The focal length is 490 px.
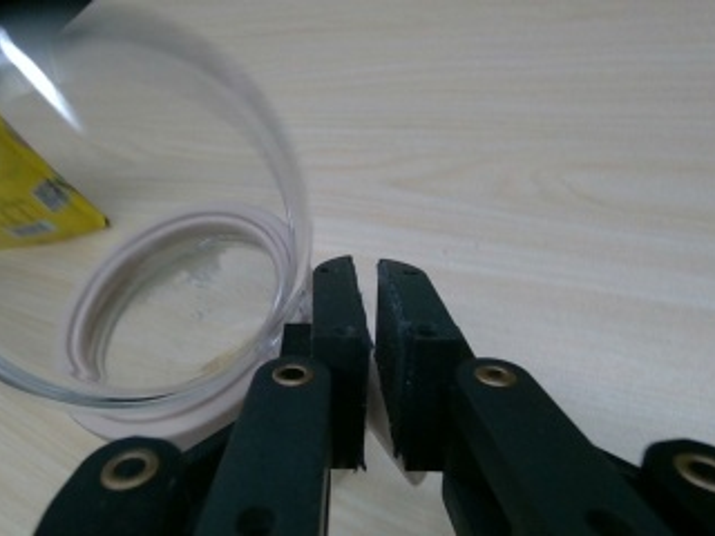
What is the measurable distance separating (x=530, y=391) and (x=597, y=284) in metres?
0.171

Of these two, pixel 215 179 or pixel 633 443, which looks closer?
pixel 633 443

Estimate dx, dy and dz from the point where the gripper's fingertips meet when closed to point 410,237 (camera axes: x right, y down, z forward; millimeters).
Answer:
(26, -22, 145)

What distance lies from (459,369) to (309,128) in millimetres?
286

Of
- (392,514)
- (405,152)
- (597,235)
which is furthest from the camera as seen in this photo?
(405,152)

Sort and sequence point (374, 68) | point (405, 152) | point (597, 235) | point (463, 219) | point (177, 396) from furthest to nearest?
point (374, 68), point (405, 152), point (463, 219), point (597, 235), point (177, 396)

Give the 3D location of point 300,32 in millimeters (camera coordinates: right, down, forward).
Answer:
(-50, -207, 422)

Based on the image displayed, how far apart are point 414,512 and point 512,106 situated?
0.239 meters

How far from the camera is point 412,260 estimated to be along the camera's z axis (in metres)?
0.248

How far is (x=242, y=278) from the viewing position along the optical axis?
0.255 meters

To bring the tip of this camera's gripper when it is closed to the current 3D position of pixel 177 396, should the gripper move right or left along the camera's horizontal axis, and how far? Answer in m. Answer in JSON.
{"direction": "left", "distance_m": 0.077}

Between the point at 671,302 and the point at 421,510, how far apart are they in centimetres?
13.3

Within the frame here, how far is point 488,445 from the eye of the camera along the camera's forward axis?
0.200ft

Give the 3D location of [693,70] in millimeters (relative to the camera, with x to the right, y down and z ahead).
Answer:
(193, -114, 292)

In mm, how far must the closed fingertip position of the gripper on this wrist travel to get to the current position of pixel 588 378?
128

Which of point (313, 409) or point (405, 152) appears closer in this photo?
point (313, 409)

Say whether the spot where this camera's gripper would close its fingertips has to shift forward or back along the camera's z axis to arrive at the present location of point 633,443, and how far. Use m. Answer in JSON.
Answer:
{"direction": "forward", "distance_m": 0.067}

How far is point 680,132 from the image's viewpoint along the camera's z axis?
264 millimetres

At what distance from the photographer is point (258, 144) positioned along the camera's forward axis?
1.098 feet

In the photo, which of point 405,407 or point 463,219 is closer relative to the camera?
point 405,407

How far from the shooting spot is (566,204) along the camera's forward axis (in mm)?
251

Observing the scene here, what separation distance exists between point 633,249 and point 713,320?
0.043 metres

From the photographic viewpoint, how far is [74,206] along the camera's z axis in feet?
0.982

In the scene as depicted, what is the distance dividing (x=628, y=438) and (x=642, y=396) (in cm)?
1.8

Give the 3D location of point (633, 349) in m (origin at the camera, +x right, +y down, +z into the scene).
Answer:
(0.109, 0.032, 0.200)

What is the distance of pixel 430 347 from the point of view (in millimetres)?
76

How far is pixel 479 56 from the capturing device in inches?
13.51
